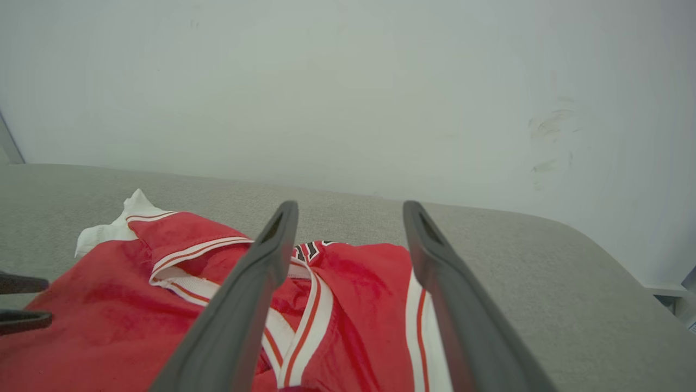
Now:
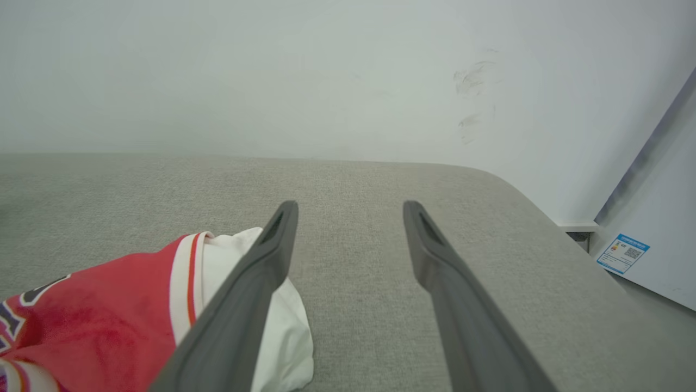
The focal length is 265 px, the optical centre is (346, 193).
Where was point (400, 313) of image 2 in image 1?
hidden
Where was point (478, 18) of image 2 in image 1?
[557, 69]
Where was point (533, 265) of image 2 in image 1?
[631, 337]
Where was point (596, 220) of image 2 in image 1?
[683, 284]
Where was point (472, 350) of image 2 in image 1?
on the gripper
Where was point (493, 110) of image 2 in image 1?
[570, 158]
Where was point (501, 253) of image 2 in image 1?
[595, 320]
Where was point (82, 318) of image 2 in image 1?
hidden
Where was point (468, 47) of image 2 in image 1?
[546, 95]
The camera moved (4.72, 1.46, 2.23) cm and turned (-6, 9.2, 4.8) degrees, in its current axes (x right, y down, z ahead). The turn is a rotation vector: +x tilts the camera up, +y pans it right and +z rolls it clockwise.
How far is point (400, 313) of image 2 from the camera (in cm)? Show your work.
In image 1: hidden, so can't triangulate
Estimated depth ≈ 19.8 cm
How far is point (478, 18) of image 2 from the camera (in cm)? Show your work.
In image 1: (557, 69)
Lens distortion: too large to triangulate
Estimated depth ≈ 49.8 cm
